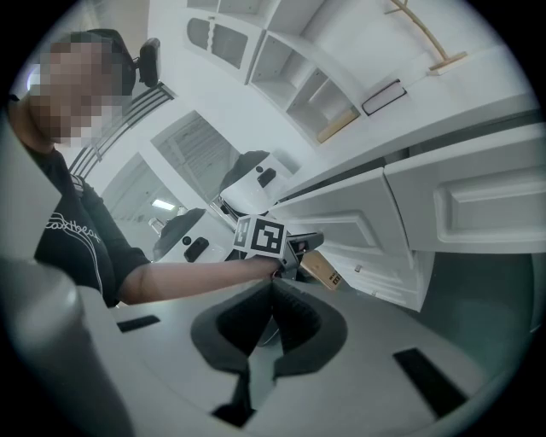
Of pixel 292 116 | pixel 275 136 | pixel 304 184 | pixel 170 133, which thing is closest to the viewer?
pixel 304 184

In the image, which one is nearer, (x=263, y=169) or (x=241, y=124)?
(x=263, y=169)

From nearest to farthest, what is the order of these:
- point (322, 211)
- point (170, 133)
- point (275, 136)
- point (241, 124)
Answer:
point (322, 211) → point (275, 136) → point (241, 124) → point (170, 133)

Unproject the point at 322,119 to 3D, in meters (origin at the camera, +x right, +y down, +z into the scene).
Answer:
(0.267, -0.544, 0.592)

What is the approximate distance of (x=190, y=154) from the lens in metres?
2.44

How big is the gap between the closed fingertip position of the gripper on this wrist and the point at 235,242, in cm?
14.0

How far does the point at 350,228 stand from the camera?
0.22 m

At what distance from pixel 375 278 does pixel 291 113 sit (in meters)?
0.77

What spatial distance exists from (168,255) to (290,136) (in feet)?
3.74

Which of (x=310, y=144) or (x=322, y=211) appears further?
(x=310, y=144)

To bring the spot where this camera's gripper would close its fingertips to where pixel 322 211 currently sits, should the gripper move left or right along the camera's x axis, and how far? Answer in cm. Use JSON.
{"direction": "right", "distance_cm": 10.2}

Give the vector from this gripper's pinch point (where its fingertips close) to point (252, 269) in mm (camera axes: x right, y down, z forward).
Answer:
(-31, 37, 106)

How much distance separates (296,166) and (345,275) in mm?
926

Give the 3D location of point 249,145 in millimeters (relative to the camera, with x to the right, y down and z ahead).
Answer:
(-270, -790, 1309)

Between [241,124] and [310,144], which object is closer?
[310,144]

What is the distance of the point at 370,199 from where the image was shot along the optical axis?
5.57 inches

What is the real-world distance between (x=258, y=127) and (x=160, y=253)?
1.21 meters

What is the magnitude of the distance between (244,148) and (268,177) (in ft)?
2.69

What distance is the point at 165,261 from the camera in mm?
595

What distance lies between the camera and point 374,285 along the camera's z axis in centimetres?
39.7

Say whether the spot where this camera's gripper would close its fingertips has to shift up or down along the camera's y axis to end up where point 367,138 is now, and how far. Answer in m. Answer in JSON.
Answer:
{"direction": "up", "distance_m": 0.182}

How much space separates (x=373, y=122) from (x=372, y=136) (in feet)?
0.41

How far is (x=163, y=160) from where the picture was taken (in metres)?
1.24

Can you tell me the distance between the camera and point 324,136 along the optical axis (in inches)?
20.64

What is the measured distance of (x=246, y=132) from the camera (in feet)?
3.84

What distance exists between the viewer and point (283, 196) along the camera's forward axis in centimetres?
38.8

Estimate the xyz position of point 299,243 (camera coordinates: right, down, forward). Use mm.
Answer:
(50, 52, 246)
